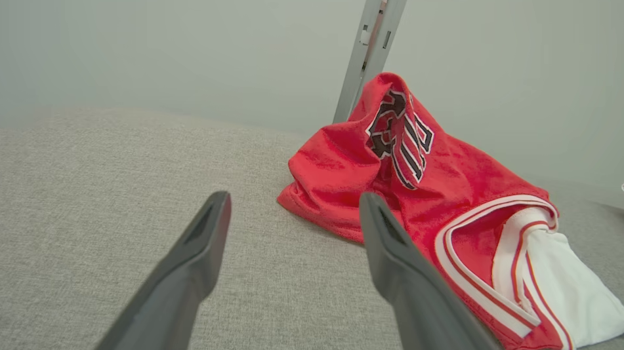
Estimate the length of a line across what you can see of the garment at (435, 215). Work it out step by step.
True size ≈ 28.0 cm
Edges: (323, 127), (598, 343)
Size in the image = sqrt((598 - 323)^2 + (343 - 127)^2) = 350 px
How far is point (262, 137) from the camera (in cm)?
43.0
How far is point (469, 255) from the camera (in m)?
0.279
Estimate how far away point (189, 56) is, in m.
0.689
